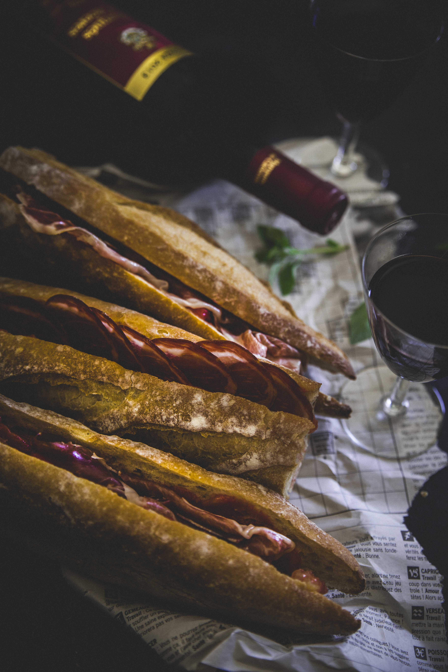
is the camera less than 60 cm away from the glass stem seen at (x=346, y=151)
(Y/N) Y
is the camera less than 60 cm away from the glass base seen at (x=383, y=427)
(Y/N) Y
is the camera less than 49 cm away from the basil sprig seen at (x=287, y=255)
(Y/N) Y
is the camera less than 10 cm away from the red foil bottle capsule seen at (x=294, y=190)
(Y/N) N
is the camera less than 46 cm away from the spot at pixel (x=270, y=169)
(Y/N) Y
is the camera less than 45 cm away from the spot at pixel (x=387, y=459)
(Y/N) Y
